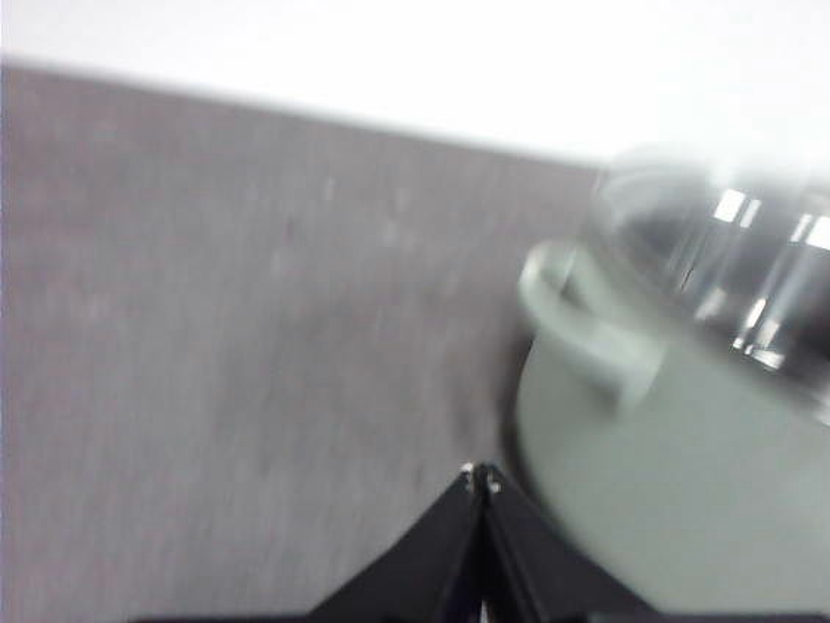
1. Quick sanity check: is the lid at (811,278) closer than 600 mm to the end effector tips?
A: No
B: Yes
B: Yes
